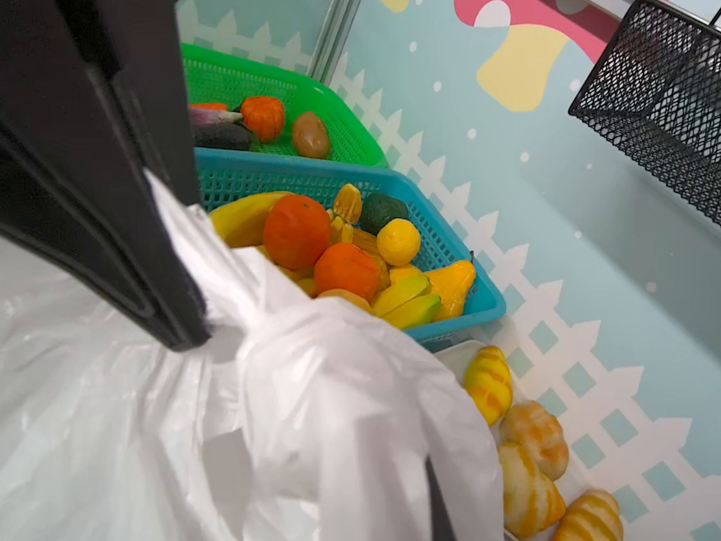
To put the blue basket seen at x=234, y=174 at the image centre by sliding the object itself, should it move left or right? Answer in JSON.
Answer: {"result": "right"}
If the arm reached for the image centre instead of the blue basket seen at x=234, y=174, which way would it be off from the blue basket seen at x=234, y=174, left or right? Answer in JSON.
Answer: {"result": "right"}
